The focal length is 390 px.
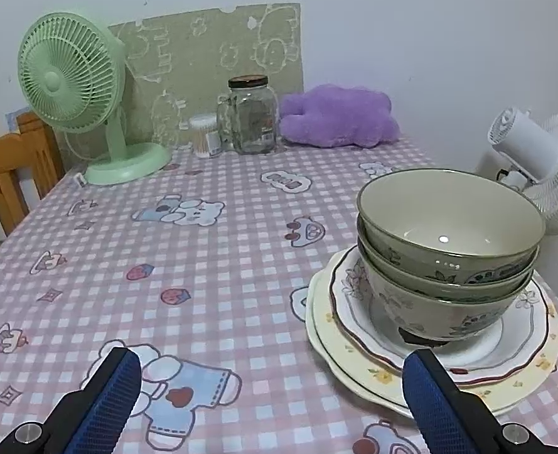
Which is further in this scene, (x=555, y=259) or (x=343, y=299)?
(x=555, y=259)

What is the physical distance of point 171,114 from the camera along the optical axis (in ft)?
2.514

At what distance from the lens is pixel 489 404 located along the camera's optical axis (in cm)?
19.0

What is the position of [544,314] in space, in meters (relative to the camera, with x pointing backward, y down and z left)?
(-0.238, 0.063, -0.202)

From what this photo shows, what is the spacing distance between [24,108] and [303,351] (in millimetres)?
812

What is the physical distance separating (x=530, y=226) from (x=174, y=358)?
28.8 centimetres

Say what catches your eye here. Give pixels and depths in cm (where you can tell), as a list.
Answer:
- white fan (550, 159): 63.1 cm
- glass jar (252, 115)
- purple plush (337, 115): 69.0 cm
- small swab tub (205, 137): 68.9 cm
- pink checked tablecloth (224, 260): 41.9 cm
- green desk fan (73, 90): 51.6 cm

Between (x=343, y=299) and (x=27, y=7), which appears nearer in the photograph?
(x=343, y=299)

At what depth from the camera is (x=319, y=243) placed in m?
0.439

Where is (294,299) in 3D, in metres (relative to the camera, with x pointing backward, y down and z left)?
(-0.356, 0.068, -0.015)

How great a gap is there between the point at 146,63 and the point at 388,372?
725 millimetres

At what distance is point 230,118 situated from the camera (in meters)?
0.685

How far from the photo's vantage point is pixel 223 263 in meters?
0.417

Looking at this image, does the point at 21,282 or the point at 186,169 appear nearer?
the point at 21,282

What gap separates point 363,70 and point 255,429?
0.710 m

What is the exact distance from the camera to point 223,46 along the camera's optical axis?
2.313ft

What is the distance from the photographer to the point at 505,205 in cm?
24.9

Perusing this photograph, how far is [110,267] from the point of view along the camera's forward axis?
0.418m
